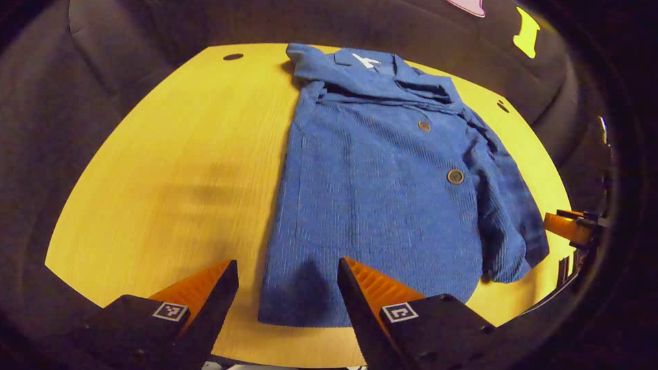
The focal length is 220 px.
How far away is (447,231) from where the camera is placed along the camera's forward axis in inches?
8.45

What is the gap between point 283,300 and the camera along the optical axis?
0.497 feet

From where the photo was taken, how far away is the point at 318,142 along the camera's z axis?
26.3 cm

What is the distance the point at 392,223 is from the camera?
8.37 inches

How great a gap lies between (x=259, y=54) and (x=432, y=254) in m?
0.574

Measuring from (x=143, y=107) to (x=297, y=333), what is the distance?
0.478 m

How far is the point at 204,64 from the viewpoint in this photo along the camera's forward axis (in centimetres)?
39.4

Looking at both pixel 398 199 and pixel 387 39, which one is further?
pixel 387 39

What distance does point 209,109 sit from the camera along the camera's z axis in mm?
289

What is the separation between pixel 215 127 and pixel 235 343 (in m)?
0.298

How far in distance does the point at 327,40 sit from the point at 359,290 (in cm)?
66.1

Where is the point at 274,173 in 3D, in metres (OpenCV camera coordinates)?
(-0.058, -0.014, 0.232)

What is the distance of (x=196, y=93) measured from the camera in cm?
31.6

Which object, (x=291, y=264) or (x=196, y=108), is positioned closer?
(x=291, y=264)

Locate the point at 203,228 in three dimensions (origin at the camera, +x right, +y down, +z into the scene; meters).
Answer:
(-0.120, 0.049, 0.183)

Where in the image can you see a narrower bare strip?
(534, 160)

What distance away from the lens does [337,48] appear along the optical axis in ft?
1.696

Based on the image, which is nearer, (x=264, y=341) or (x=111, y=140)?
(x=264, y=341)
